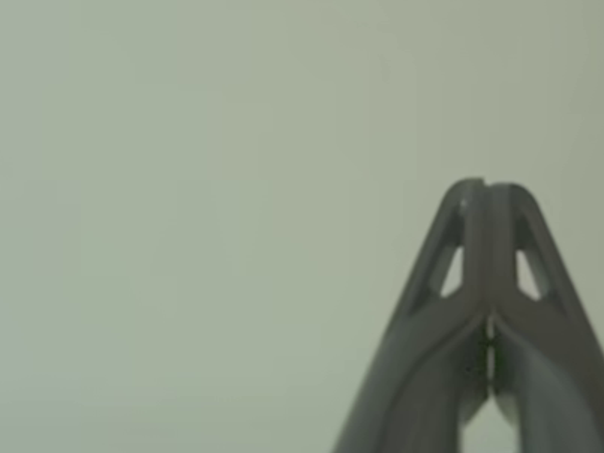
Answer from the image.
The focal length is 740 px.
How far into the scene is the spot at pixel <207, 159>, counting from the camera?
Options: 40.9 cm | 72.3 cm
72.3 cm
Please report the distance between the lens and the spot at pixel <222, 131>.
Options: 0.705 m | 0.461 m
0.705 m
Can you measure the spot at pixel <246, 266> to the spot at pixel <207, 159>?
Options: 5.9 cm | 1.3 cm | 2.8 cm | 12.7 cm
12.7 cm
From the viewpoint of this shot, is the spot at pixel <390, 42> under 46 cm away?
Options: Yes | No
No
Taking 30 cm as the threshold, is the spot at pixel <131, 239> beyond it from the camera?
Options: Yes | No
Yes
